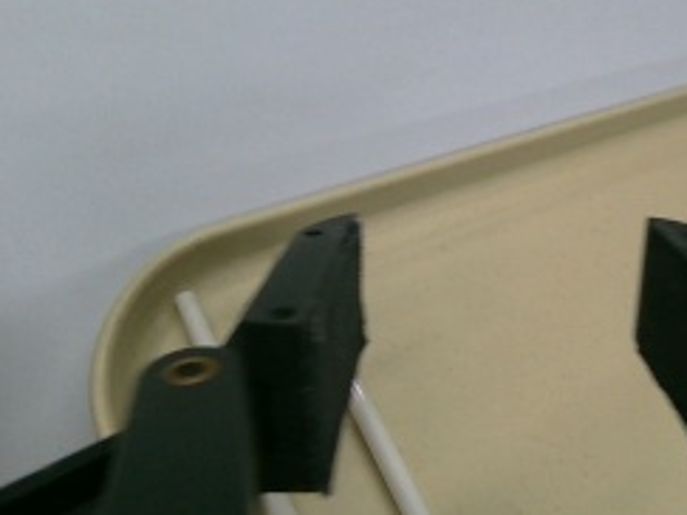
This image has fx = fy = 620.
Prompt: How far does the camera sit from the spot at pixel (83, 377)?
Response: approximately 0.134 metres

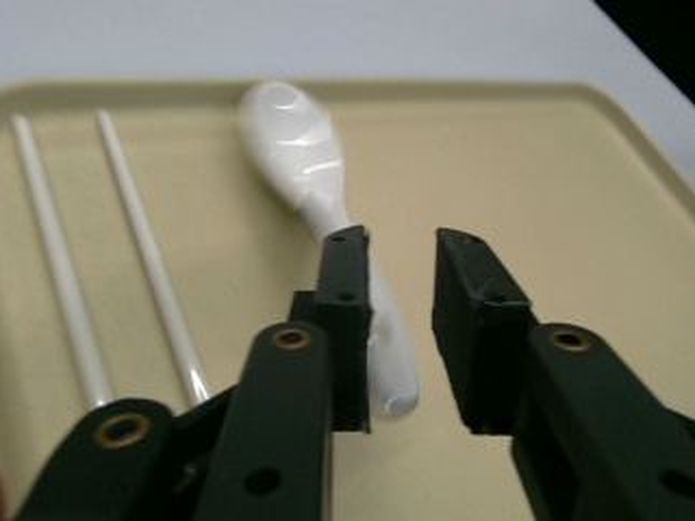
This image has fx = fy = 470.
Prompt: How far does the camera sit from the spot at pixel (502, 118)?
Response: approximately 0.280 metres

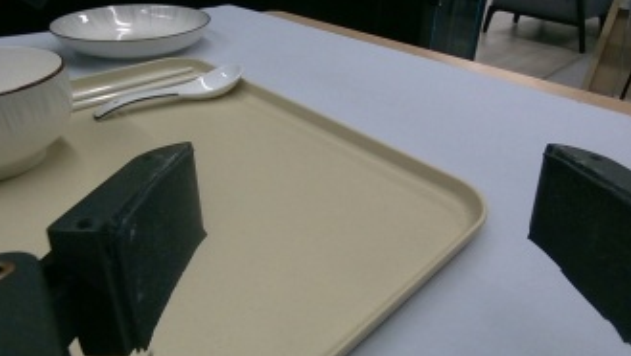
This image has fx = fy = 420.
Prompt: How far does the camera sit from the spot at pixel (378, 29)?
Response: approximately 1.469 metres

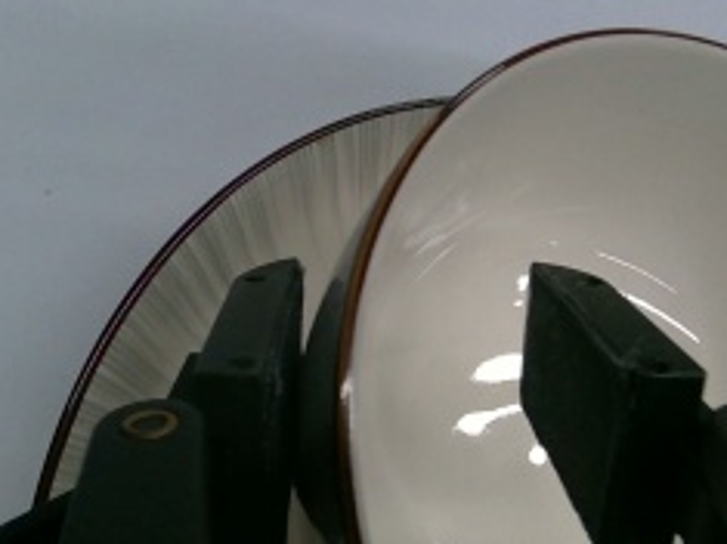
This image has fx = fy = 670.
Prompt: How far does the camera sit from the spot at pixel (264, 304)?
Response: approximately 0.082 metres

